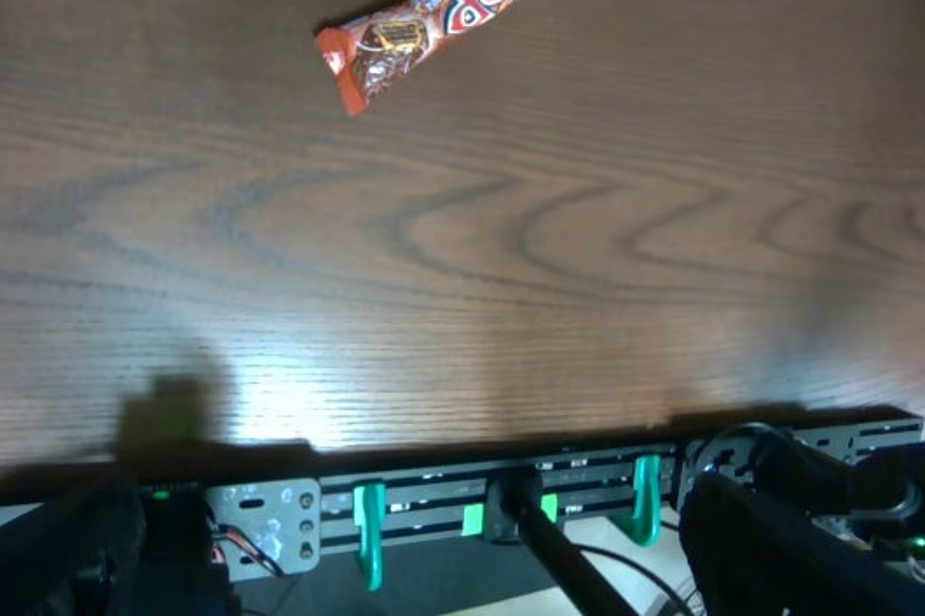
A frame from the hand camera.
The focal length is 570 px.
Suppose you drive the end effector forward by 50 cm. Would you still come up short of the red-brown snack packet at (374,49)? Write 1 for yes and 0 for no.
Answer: 0
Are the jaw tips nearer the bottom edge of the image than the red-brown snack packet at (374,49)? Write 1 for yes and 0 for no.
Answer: 1
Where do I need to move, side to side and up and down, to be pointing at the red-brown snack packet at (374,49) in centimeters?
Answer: 2.3 cm left, 5.9 cm up
